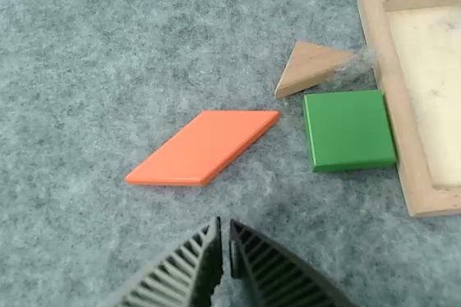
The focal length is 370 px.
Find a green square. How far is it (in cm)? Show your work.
Position in the image: (349, 129)
Edges: (307, 134), (390, 126)
Size in pixels = sqrt((390 - 307)^2 + (134 - 126)^2) = 83 px
Actual size ≈ 3.4 cm
Distance = focal length * actual size / size in pixels = 370 * 3.4 / 83 = 15.2 cm
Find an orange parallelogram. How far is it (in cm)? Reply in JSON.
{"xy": [203, 148], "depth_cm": 15.7}
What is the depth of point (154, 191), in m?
0.16
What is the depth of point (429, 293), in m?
0.14
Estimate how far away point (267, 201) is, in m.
0.15
